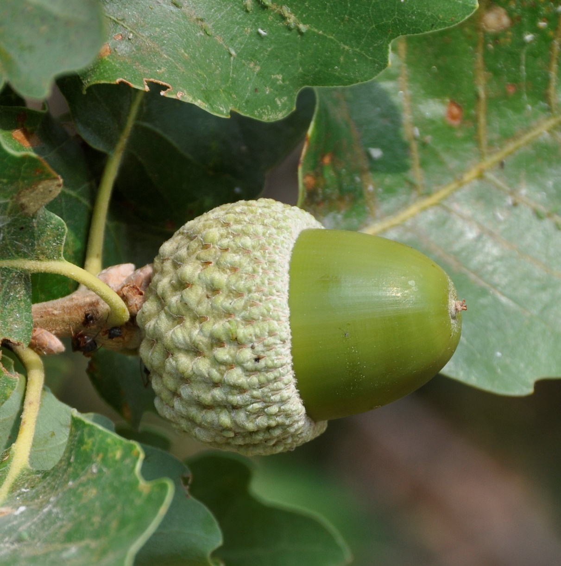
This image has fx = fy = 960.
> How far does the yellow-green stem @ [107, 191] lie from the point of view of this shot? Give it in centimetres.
9.0 cm
